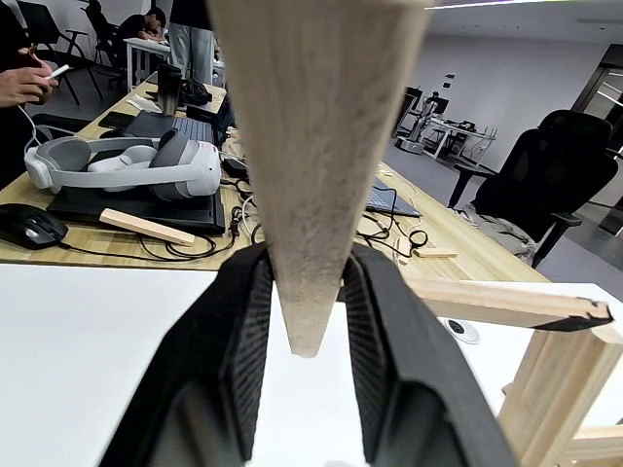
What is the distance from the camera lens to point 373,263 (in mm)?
78

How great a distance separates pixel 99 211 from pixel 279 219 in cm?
54.0

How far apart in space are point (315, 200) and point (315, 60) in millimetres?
26

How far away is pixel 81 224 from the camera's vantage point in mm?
479

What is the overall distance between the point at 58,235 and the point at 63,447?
0.31 m

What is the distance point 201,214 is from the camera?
1.839 feet

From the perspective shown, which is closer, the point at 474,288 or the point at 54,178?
the point at 474,288

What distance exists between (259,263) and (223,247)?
1.545 ft

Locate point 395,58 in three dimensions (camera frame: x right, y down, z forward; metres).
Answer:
(0.012, -0.024, 0.040)

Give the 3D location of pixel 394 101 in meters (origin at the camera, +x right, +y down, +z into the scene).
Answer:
(0.013, -0.021, 0.045)

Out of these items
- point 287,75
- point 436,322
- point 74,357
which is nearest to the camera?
point 287,75

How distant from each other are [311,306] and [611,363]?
7.02 inches

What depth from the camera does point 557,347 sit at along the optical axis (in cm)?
17.5

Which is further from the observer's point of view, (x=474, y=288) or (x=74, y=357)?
(x=74, y=357)

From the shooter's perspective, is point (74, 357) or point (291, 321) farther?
point (74, 357)

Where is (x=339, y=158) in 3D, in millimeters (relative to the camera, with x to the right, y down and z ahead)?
(5, -15, 52)

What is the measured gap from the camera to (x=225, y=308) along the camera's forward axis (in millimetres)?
65

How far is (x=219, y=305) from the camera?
0.07m

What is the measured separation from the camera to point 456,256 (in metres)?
0.76

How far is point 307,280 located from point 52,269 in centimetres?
45.2

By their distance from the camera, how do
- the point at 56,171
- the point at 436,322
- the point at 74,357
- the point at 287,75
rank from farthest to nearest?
the point at 56,171, the point at 74,357, the point at 436,322, the point at 287,75

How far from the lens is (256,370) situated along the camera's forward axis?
0.07 metres

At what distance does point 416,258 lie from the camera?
702 millimetres
